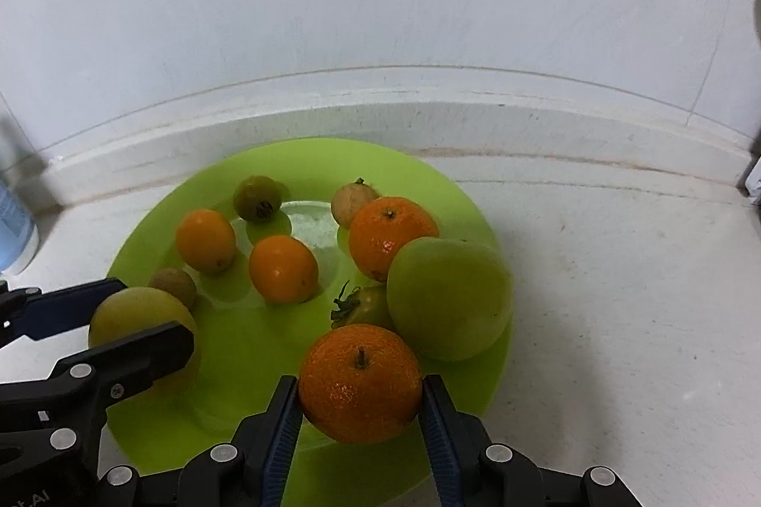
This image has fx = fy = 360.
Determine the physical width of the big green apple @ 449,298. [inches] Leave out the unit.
1.8
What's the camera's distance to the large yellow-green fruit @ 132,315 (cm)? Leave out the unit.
12.1
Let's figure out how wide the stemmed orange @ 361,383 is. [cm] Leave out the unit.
3.8
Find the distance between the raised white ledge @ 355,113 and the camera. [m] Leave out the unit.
0.214
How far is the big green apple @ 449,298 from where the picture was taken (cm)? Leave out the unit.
11.6
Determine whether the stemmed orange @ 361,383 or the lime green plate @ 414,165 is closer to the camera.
stemmed orange
